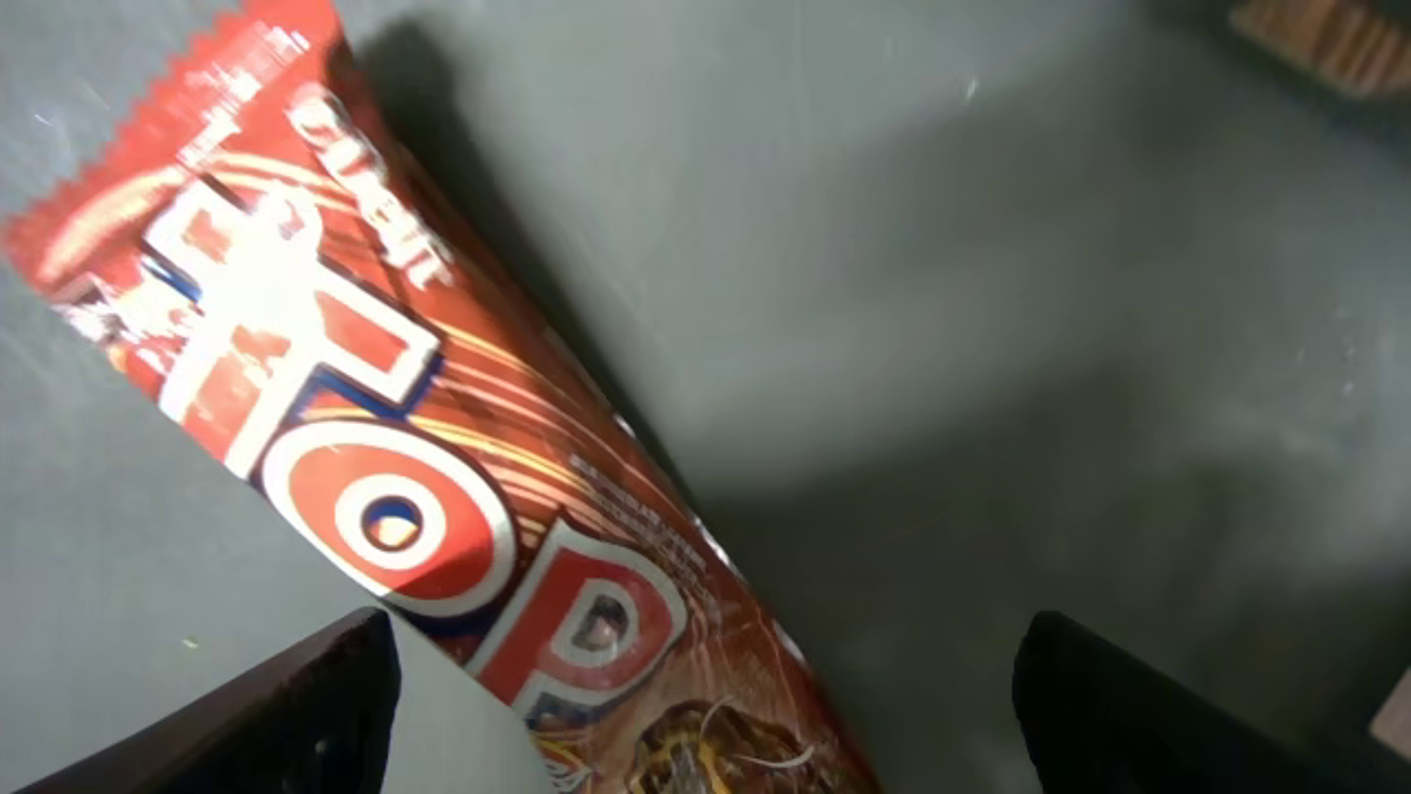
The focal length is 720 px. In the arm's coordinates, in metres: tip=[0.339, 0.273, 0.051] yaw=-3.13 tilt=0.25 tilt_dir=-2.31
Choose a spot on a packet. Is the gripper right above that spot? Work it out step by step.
Packet: at (252, 254)
Going straight down, the gripper lands at: (688, 592)
Error right in the picture ~ -0.052 m
Error up in the picture ~ 0.052 m
Picture right, in the arm's axes = (cos(yaw), sin(yaw)) = (cos(-3.13), sin(-3.13)) = (-1.000, -0.012)
Picture up, in the arm's axes = (-sin(yaw), cos(yaw)) = (0.012, -1.000)
Move = error right * picture right + error up * picture up = -0.052 * (-1.000, -0.012) + 0.052 * (0.012, -1.000) = (0.053, -0.051) m
New position = tip + move = (0.339, 0.273) + (0.053, -0.051) = (0.392, 0.222) m
Length of the move = sqrt(0.053**2 + (-0.051)**2) = 0.074 m
Lined up (within 0.02 m)? 0.074 >= 0.02, so no
